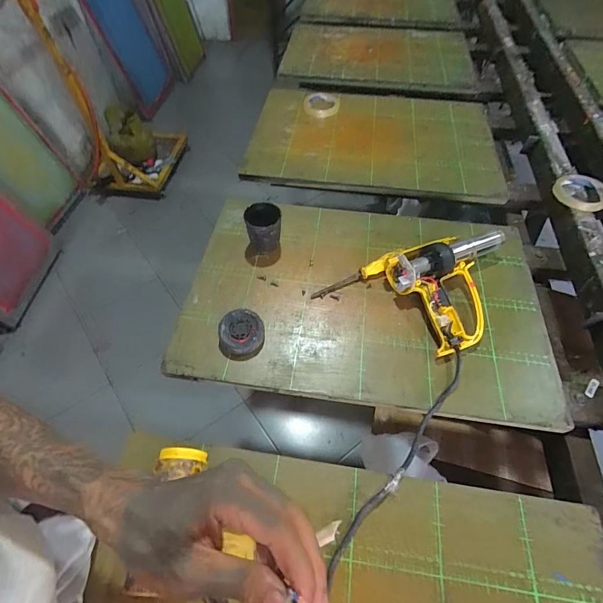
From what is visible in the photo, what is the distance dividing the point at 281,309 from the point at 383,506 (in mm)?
317

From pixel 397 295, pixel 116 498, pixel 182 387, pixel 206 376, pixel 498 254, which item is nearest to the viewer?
pixel 116 498

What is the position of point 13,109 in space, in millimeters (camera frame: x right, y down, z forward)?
(-1261, -840, 1563)

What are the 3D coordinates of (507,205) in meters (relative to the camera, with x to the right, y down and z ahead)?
(0.463, -0.216, 0.803)

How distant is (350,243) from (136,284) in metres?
1.452

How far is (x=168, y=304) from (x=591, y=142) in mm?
1687

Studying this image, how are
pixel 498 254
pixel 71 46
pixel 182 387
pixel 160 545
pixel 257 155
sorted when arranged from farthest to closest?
pixel 71 46 → pixel 182 387 → pixel 257 155 → pixel 498 254 → pixel 160 545

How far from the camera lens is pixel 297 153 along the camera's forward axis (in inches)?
33.74

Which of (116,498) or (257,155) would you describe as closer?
(116,498)

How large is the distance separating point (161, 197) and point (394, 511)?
6.615 feet

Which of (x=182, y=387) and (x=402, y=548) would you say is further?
(x=182, y=387)

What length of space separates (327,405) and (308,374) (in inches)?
36.95

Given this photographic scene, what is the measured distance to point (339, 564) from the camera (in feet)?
1.329

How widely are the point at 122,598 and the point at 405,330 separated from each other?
0.497 meters

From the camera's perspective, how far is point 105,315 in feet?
5.749

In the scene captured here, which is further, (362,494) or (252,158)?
(252,158)

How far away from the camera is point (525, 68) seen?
1023 mm

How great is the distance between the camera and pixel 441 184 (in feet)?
2.624

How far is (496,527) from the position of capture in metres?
0.428

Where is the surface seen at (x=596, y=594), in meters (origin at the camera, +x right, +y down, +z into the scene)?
(0.326, 0.323, 0.394)

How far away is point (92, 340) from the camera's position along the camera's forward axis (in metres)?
1.695

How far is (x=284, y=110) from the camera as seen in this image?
974mm

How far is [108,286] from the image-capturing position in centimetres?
180.0
